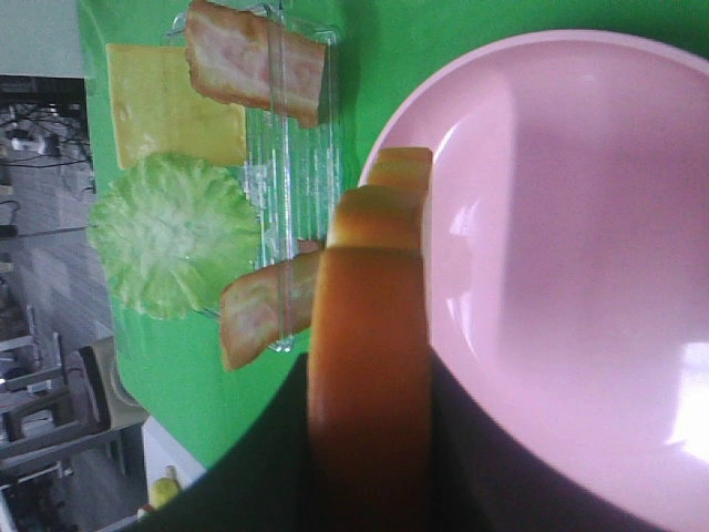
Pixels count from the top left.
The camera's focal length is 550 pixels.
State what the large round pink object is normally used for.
Holding or serving food
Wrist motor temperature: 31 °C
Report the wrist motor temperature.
31 °C
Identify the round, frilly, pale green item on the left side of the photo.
It is a piece of lettuce, either real or a toy.
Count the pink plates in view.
One
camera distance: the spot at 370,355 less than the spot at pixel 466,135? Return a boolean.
True
